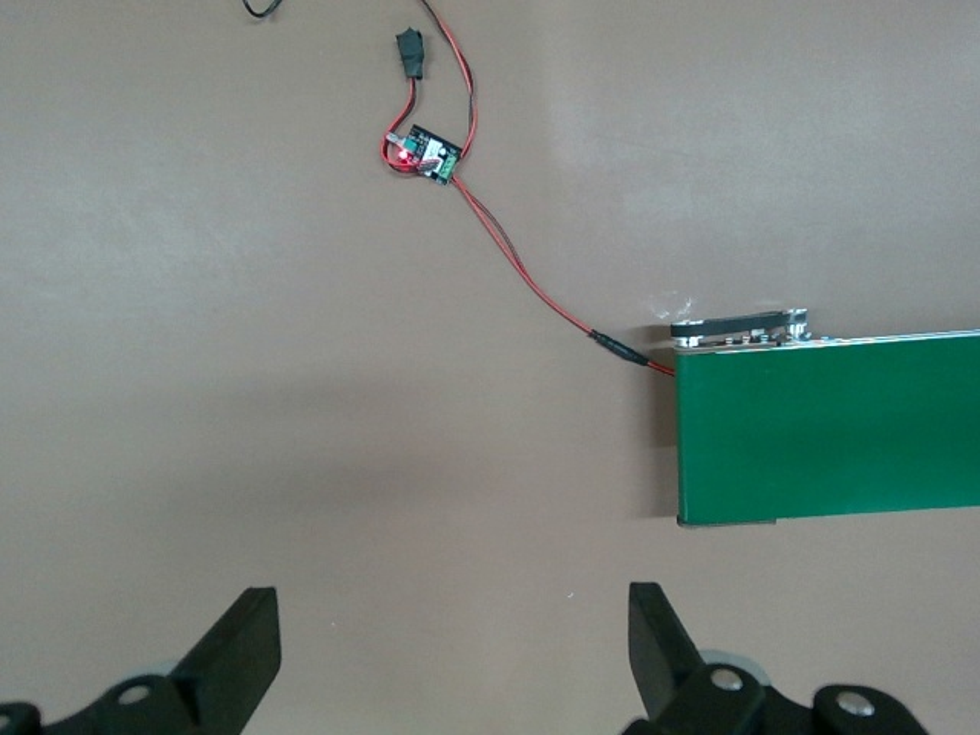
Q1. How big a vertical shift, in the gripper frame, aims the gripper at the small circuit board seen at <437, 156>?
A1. Up 0.221 m.

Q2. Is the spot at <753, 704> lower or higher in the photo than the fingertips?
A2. Lower.

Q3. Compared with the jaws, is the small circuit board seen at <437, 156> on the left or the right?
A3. Left.

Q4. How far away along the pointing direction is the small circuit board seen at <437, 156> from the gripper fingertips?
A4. 0.378 m.

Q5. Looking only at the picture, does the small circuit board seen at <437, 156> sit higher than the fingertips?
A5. Yes.

